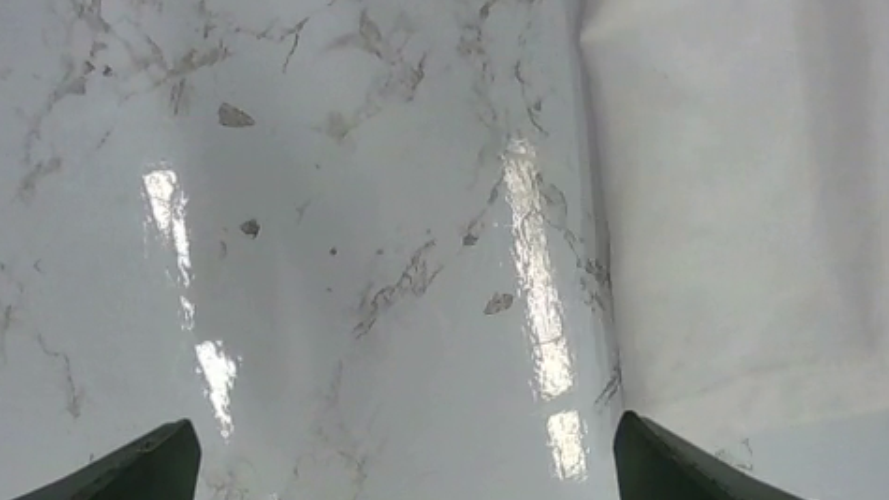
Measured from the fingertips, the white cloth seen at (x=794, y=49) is 8 in away.
